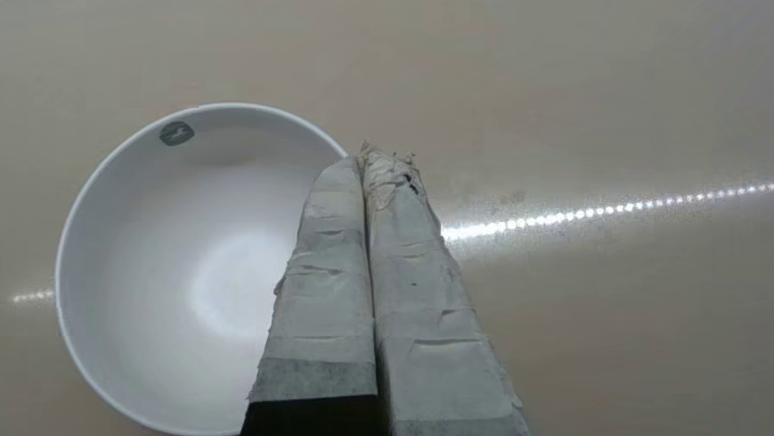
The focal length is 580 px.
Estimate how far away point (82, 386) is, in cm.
24.9
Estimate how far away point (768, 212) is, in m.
0.234
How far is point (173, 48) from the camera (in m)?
0.298
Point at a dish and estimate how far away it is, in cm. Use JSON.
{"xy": [188, 271], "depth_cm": 24.4}
